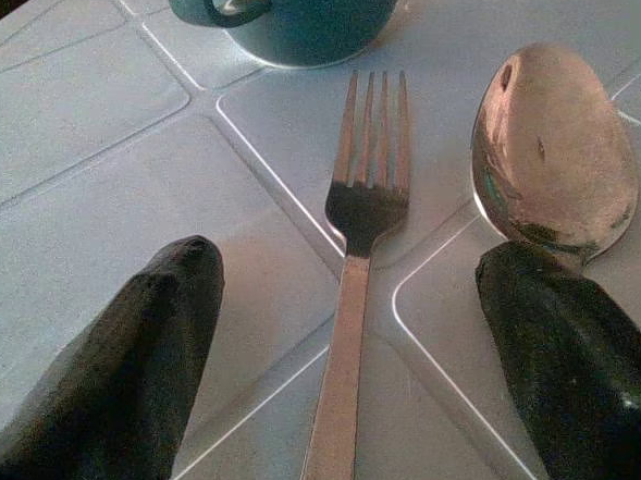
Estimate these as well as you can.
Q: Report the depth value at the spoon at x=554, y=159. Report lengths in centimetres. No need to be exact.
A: 11 centimetres
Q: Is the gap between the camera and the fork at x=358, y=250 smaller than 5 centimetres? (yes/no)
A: no
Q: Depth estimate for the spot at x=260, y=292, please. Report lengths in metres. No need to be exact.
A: 0.11 metres
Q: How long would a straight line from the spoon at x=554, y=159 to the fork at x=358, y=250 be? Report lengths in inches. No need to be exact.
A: 2 inches
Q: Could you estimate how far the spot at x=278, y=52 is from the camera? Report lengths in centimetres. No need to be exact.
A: 16 centimetres
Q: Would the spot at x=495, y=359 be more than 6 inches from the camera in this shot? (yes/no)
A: no
